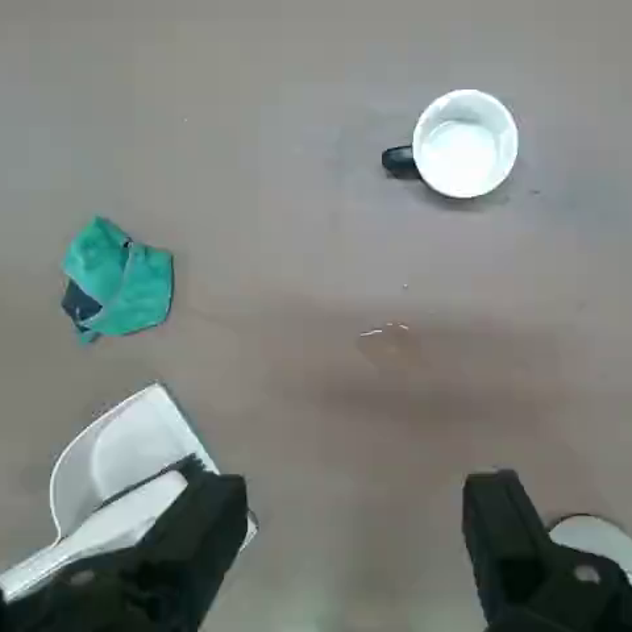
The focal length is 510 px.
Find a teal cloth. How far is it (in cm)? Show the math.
Pixel: (128, 275)
Edges: (106, 219), (135, 331)
Apparent span = √((135 - 106)² + (331 - 219)²) = 116 px
Physical span ≈ 13.0 cm
Distance = focal length · physical span / apparent span = 510 · 13.0 / 116 = 57.2 cm
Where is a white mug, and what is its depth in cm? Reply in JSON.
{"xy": [464, 148], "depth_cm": 52.6}
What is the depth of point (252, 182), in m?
0.565
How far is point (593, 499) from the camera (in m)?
0.622
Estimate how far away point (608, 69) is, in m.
0.531
